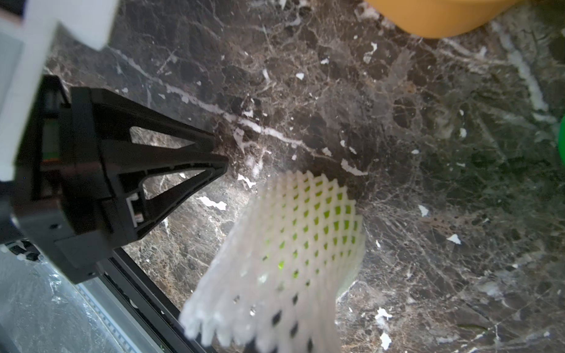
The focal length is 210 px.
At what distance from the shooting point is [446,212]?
0.151m

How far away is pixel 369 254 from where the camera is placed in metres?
0.170

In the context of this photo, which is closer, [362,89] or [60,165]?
[60,165]

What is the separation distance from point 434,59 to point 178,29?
0.207 metres

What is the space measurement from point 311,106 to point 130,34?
0.194m

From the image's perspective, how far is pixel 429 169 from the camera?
150 mm

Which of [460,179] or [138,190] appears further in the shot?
[460,179]

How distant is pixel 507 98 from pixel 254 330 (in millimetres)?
188

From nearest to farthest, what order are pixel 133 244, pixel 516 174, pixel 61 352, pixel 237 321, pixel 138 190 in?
1. pixel 237 321
2. pixel 138 190
3. pixel 516 174
4. pixel 133 244
5. pixel 61 352

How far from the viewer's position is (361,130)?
0.523 ft

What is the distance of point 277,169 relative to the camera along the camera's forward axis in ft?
0.596

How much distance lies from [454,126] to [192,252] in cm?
25.3

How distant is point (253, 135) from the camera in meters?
0.183

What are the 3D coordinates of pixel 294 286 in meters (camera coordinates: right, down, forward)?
(0.005, 0.045, 0.088)

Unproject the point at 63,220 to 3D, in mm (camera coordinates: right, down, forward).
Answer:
(-90, 17, 81)

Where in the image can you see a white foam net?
[290, 247]

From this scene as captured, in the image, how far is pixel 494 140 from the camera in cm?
13.9

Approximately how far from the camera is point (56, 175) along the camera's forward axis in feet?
0.287
